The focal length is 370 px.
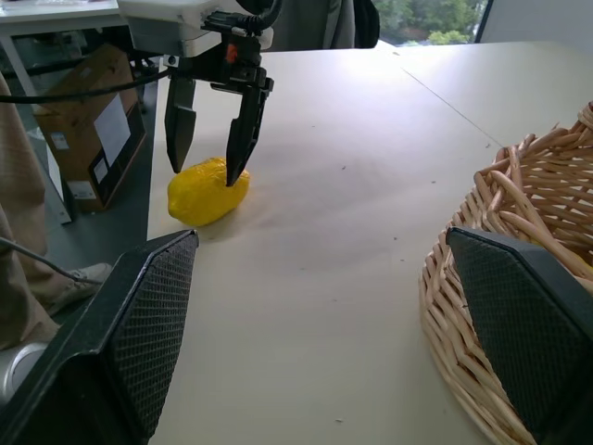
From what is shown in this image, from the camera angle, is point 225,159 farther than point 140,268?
Yes

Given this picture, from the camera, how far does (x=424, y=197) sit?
0.334 metres

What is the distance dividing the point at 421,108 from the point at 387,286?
1.063 ft

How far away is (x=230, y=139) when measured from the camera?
10.66 inches

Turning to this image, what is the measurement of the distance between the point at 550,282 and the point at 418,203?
27.1 centimetres

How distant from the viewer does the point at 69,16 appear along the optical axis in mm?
882

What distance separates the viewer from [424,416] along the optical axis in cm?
19.0

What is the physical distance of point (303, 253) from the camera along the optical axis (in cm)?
27.8

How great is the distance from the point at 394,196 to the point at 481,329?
26.0cm

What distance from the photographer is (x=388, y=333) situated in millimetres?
226

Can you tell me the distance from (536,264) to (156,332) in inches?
2.91

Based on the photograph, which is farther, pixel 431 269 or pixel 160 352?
pixel 431 269

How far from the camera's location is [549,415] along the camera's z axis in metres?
0.063

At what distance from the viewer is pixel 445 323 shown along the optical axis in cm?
19.2

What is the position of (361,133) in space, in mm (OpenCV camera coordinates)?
(80, -101, 425)

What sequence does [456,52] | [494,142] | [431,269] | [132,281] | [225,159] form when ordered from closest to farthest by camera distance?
[132,281]
[431,269]
[225,159]
[494,142]
[456,52]

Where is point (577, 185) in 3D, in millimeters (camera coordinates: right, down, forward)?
(188, -24, 241)

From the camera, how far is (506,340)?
7.5 cm

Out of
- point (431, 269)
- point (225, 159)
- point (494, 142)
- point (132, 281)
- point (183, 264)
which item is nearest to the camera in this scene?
point (132, 281)

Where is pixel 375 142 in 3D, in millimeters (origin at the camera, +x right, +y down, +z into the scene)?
(93, -89, 411)

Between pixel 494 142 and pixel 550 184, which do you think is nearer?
pixel 550 184

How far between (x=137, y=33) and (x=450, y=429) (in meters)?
0.270
